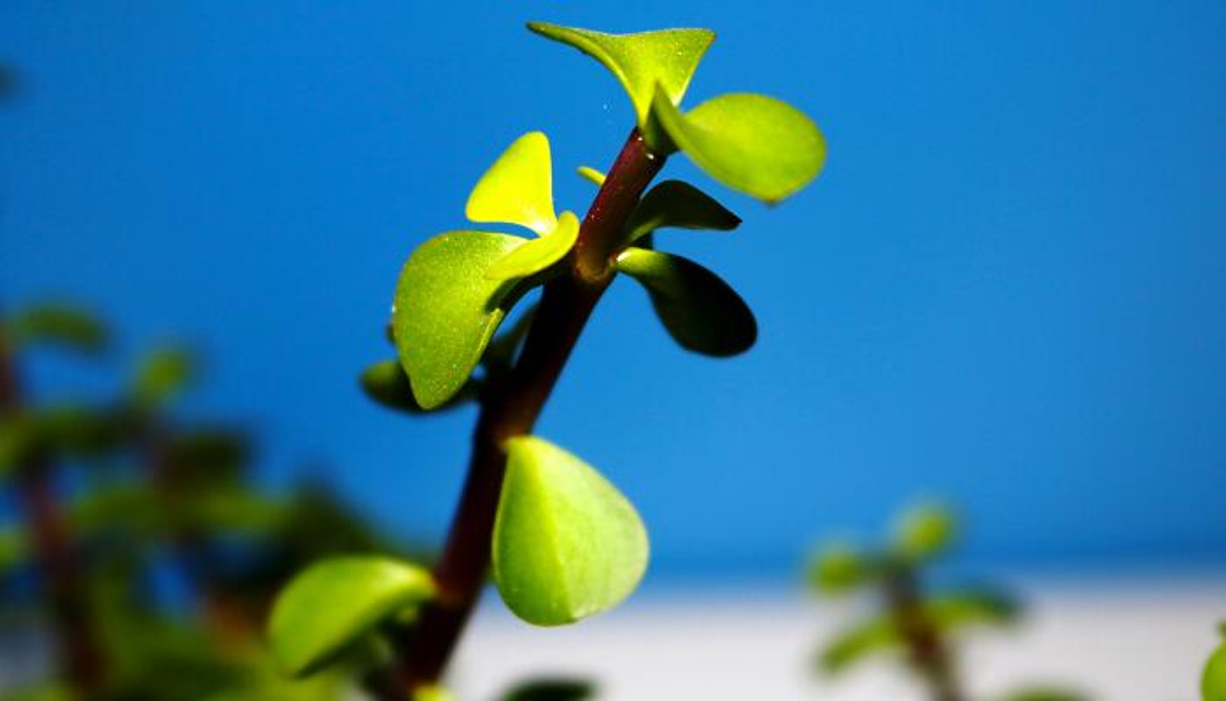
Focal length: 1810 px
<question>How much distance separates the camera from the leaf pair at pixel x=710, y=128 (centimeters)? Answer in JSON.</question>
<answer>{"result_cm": 12.8}</answer>
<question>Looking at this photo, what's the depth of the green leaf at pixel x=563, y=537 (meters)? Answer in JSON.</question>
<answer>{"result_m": 0.140}</answer>
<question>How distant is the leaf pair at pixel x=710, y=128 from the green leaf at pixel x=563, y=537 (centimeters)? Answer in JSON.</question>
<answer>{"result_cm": 3.4}</answer>
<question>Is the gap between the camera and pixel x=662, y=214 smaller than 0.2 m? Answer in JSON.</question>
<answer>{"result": true}</answer>
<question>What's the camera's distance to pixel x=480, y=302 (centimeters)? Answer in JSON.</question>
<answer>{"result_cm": 13.8}</answer>
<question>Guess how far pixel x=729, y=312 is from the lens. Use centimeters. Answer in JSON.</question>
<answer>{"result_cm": 14.5}</answer>
